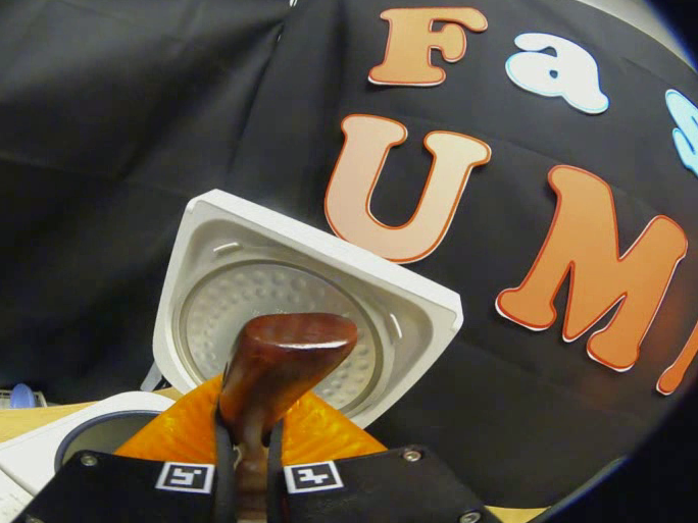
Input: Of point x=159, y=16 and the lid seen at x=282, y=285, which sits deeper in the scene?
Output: point x=159, y=16
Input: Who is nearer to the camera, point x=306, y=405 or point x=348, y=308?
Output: point x=306, y=405
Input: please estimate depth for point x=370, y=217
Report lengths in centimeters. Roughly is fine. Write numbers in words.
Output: sixty-five centimetres
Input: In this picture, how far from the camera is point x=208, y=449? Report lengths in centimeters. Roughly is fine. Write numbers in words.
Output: eight centimetres
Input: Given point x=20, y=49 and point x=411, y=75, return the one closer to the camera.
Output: point x=20, y=49
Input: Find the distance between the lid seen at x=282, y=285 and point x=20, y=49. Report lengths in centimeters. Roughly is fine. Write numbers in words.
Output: sixty-four centimetres
